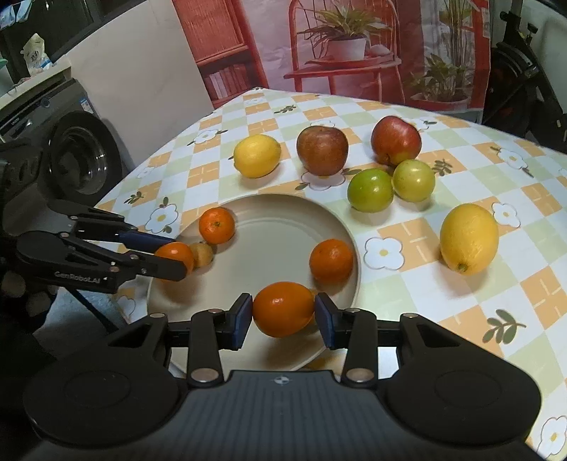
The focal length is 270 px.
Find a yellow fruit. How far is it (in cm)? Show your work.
Pixel: (201, 250)
Endpoints: (199, 242), (205, 265)
Apparent size = sqrt((205 - 199)^2 + (265 - 242)^2) = 24 px
Real size ≈ 2.4 cm
Depth = focal length * real size / apparent size = 270 * 2.4 / 24 = 27.0 cm
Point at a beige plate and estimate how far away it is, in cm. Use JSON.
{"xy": [278, 229], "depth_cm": 27.7}
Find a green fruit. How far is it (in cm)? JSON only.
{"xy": [371, 192], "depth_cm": 24.3}
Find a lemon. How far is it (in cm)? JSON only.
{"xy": [469, 229], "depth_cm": 17.1}
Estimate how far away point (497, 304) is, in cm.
16.7
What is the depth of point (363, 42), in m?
0.734
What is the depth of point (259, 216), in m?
0.291
